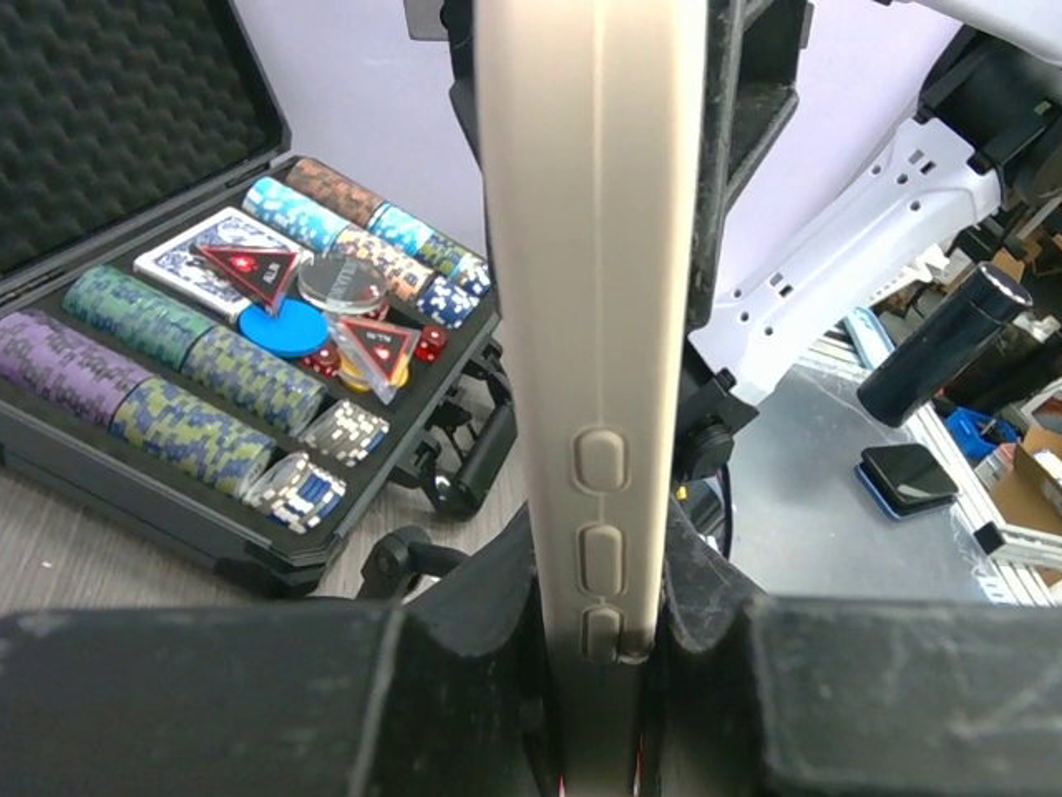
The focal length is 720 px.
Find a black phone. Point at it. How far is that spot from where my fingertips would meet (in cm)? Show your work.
Where the fingertips would meet: at (593, 488), depth ≈ 14.9 cm
Black phone: at (910, 480), depth ≈ 76.6 cm
Forward = object depth - fingertip depth = 76.6 - 14.9 = 61.7 cm
Right of the fingertips ≈ 32.6 cm
Down from the fingertips ≈ 6.8 cm
Total distance = sqrt(forward^2 + right^2 + down^2) = sqrt(61.7^2 + 32.6^2 + 6.8^2) = 70.1 cm
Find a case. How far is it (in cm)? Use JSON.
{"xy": [98, 128], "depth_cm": 44.6}
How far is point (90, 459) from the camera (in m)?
0.337
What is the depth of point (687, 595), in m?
0.084
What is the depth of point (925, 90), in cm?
42.1
